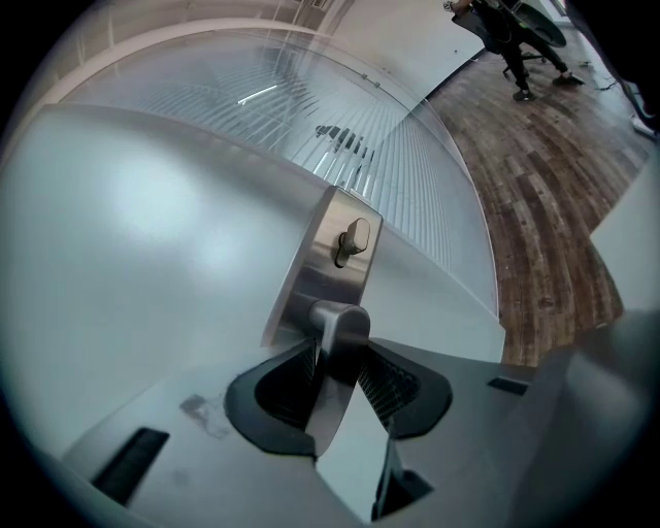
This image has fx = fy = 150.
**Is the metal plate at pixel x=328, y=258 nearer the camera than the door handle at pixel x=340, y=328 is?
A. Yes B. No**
B. No

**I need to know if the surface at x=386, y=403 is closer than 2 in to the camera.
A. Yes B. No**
B. No

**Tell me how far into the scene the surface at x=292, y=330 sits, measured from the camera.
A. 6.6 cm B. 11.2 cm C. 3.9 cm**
B. 11.2 cm

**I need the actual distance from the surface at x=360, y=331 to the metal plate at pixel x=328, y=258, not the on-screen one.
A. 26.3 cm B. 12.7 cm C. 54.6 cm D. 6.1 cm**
D. 6.1 cm

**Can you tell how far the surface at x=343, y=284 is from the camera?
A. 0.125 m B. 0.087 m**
A. 0.125 m

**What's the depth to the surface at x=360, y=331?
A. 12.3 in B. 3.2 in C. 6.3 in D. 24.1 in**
B. 3.2 in

